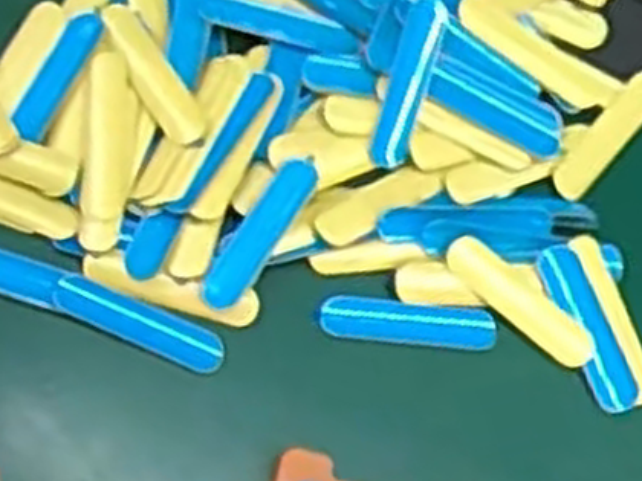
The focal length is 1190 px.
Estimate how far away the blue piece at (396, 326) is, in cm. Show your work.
Opposite edges: (317, 315), (498, 333)
Actual span: about 6.6 cm
Span in pixels = sqrt((498 - 317)^2 + (333 - 315)^2) = 182 px
Depth = focal length * actual span / span in pixels = 1190 * 6.6 / 182 = 43.2 cm
